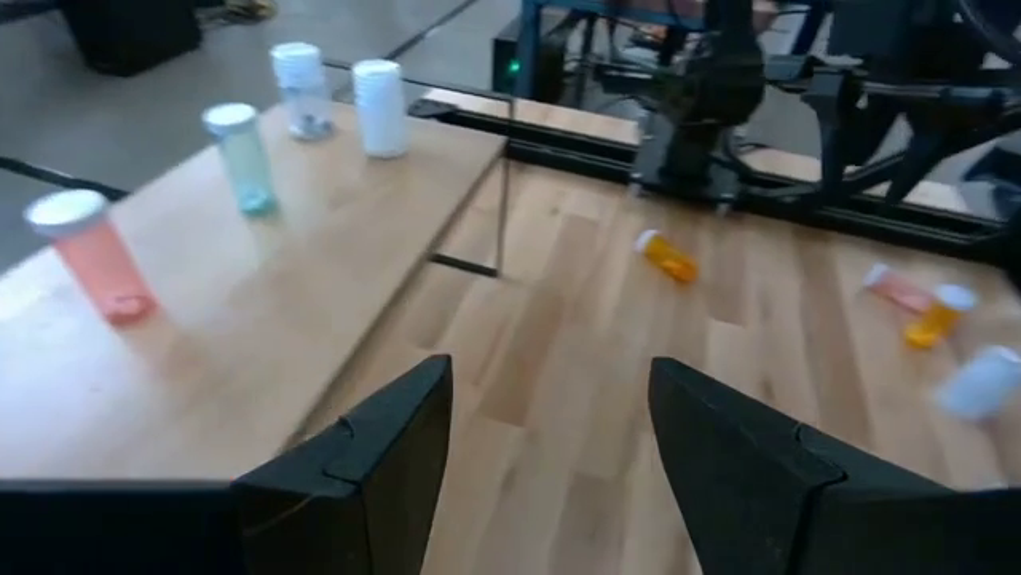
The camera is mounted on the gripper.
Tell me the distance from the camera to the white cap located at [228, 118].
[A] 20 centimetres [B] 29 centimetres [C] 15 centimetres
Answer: B
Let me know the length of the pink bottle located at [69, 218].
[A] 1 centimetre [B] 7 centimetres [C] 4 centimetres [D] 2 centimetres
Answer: B
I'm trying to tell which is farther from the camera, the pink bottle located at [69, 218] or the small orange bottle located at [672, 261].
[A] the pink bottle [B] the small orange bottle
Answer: B
